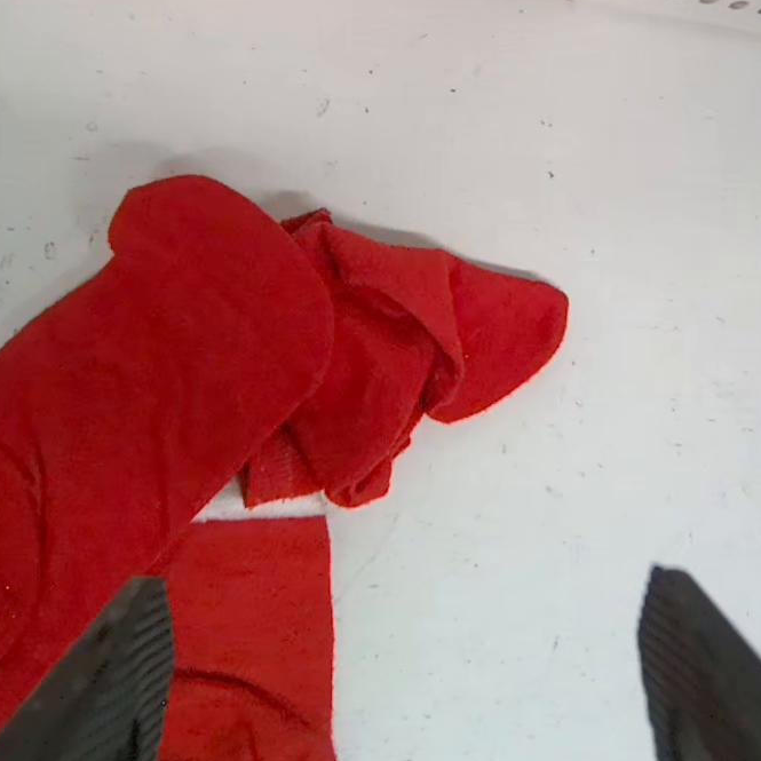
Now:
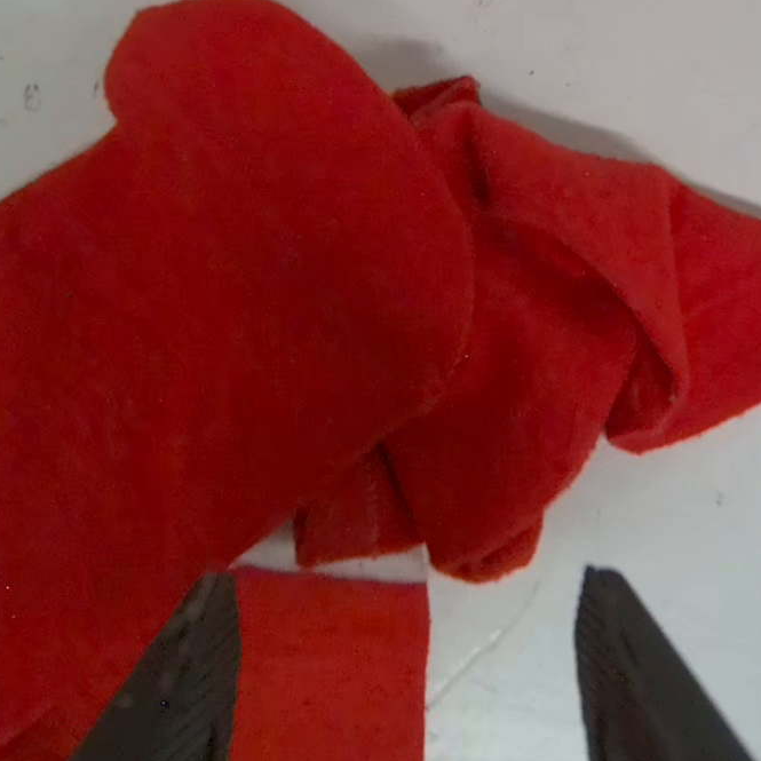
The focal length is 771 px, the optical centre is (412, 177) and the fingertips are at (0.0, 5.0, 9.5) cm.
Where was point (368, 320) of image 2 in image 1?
[276, 350]
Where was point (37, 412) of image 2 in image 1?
[74, 440]
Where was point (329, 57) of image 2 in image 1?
[242, 205]
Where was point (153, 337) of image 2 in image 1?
[146, 381]
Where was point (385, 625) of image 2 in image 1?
[302, 546]
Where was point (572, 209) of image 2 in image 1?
[391, 278]
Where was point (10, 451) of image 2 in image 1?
[59, 465]
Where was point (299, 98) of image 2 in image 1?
[226, 230]
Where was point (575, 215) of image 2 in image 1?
[393, 281]
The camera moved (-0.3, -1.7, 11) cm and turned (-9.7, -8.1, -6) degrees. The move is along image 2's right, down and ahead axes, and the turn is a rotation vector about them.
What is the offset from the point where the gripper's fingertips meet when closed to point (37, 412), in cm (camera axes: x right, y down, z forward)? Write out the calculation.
Same point in image 1: (74, 440)
Lens distortion: small
With the camera's turn undone = (74, 440) rotated by (9.7, 8.1, 6) degrees = (190, 264)
Shift in x = 190 - 37 = 153 px
Pixels from centre = 190 - 412 = -222 px
Depth = (focal length * move right - pixels from centre * move ahead) / shift = (771 * (-0.3) - (-222) * 11) / 153 = (-231.3 - (-2442)) / 153 = 2210.7 / 153 = 14.4 cm
Right of the camera: about -7.0 cm
Down from the camera: about 4.1 cm
From the fingertips = (right, down, depth) - fingertips = (-7.0, 4.1, 14.4) - (0.0, 5.0, 9.5) = (-7.0, -0.9, 4.9) cm
Would the fingertips close on that exact spot? no
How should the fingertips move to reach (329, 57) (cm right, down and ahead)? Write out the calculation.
Same point in image 1: (242, 205)
Lens distortion: small
With the camera's turn undone = (242, 205) rotated by (9.7, 8.1, 6) degrees = (357, 63)
Shift in x = 357 - 329 = 28 px
Pixels from centre = 357 - 412 = -55 px
Depth = (focal length * move right - pixels from centre * move ahead) / shift = (771 * (-0.3) - (-55) * 11) / 28 = (-231.3 - (-605)) / 28 = 373.7 / 28 = 13.3 cm
Right of the camera: about -1.4 cm
Down from the camera: about -1.9 cm
From the fingertips = (right, down, depth) - fingertips = (-1.4, -1.9, 13.3) - (0.0, 5.0, 9.5) = (-1.4, -6.9, 3.8) cm
Would the fingertips close on that exact spot? no
